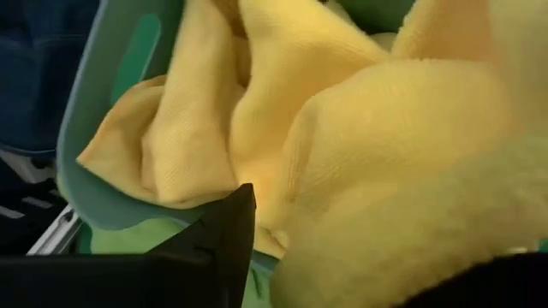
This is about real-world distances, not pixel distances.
Prompt: How far is the spot at pixel (104, 58) away from the spot at pixel (75, 129)? Tell me briefly.
Response: It's about 4.3 cm.

Prompt: Compute the depth of the spot at pixel (138, 91) in camera coordinates. Tell me briefly.
Response: About 16.3 cm from the camera.

Prompt: Which object, the spot at pixel (135, 200) or the spot at pixel (224, 291), has more distance to the camera? Tell me briefly.
Response: The spot at pixel (135, 200) is deeper.

